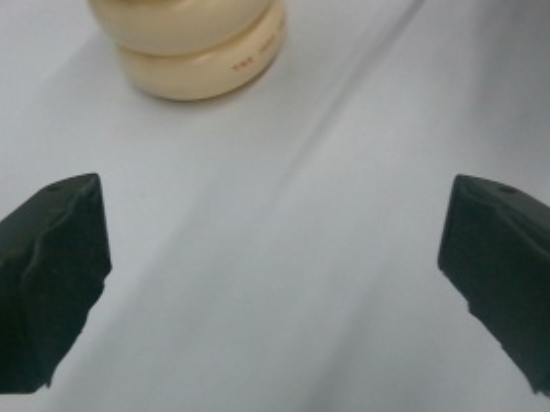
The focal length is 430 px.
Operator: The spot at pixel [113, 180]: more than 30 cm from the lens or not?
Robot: No.
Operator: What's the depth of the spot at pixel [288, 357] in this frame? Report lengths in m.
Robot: Around 0.172 m.
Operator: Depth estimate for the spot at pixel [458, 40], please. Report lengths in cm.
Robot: I'd estimate 25.1 cm.
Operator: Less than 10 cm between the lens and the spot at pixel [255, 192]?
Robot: No.
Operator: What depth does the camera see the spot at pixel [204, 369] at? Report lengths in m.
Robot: Close to 0.173 m.
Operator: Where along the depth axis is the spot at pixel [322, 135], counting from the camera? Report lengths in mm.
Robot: The depth is 228 mm.
